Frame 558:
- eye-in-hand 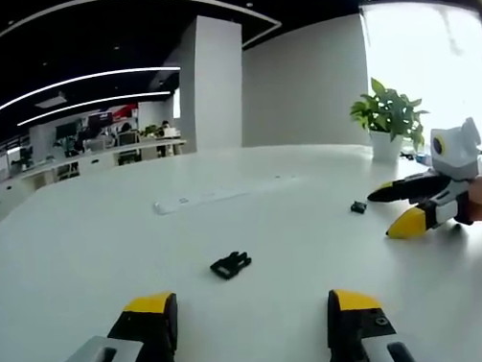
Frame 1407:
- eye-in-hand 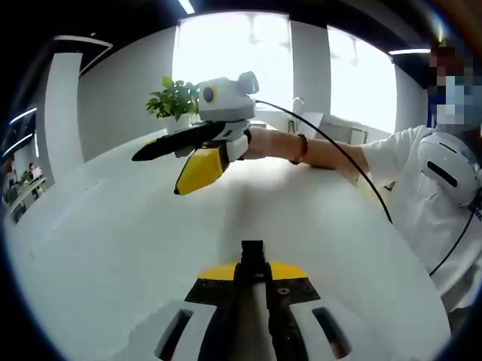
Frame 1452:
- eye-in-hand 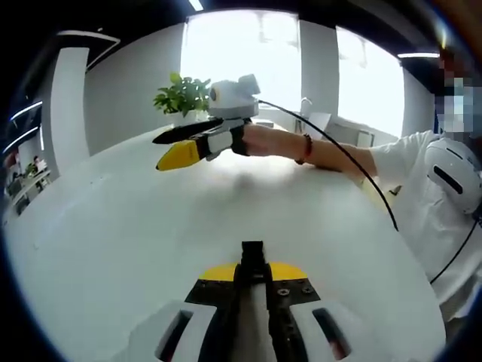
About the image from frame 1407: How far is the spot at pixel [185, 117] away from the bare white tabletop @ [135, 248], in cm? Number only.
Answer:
74.5
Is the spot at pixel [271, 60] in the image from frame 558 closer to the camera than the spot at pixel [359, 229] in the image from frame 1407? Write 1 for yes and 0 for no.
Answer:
0
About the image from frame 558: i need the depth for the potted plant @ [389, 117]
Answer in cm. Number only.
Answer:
59.2
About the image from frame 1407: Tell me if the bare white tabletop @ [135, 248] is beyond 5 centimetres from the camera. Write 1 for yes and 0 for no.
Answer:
1
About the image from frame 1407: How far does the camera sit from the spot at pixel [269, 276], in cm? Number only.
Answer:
8.5
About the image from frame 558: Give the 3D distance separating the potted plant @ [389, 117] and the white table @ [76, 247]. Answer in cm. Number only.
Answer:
91.3
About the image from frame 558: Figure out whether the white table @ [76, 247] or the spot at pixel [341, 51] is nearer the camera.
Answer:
white table @ [76, 247]
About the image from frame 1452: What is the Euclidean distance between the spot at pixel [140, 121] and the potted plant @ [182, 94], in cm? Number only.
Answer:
189.2
